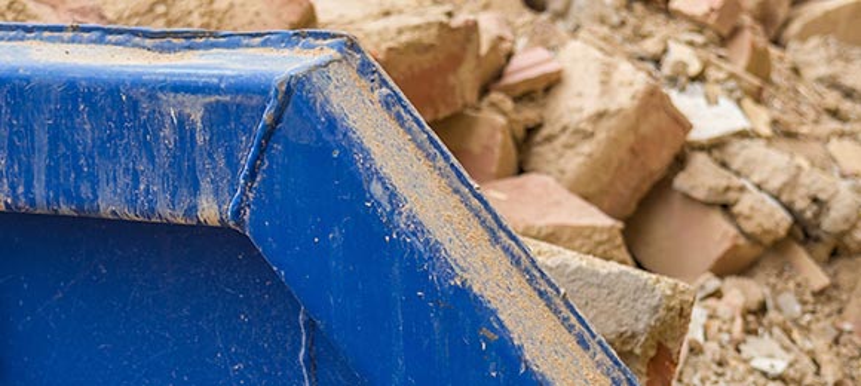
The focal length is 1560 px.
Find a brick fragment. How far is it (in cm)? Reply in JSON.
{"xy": [557, 217], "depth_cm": 134.4}
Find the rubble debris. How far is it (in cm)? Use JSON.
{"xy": [604, 131], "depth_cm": 151.8}
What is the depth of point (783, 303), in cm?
149.8
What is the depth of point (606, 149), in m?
1.517
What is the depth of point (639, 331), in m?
1.057
